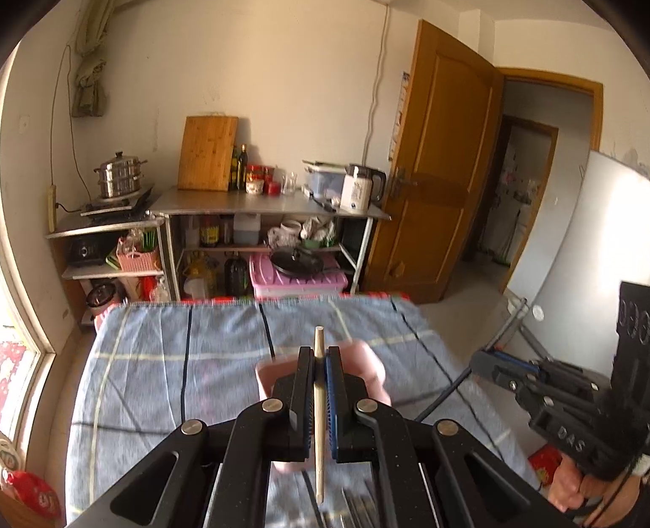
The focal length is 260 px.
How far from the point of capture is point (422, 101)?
45.68 inches

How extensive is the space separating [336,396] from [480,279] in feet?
10.487

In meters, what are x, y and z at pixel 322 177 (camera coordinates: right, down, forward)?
(-0.014, -0.475, 1.375)

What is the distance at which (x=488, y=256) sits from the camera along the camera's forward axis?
3152 millimetres

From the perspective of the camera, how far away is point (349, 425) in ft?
0.232

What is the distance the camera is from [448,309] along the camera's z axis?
1985 millimetres

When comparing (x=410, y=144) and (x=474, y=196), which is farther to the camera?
(x=474, y=196)

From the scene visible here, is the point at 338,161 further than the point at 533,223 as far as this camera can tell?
No

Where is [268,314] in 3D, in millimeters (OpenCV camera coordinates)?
(-123, 109, 547)

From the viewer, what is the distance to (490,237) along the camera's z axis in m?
3.094

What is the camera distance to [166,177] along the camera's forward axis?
1281 millimetres

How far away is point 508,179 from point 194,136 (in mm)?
3618

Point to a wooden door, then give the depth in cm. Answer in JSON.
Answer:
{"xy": [443, 160], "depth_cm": 138.0}

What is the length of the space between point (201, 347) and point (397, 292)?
62.35 inches

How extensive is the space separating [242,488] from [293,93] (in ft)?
5.403

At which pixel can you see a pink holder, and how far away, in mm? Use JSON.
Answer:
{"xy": [371, 372], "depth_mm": 314}

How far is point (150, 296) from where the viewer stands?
128.5cm

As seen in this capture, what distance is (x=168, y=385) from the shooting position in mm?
341

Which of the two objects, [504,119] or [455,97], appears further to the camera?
[504,119]

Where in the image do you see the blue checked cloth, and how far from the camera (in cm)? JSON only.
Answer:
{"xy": [197, 363], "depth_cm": 39.7}

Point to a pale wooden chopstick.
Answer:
[319, 414]
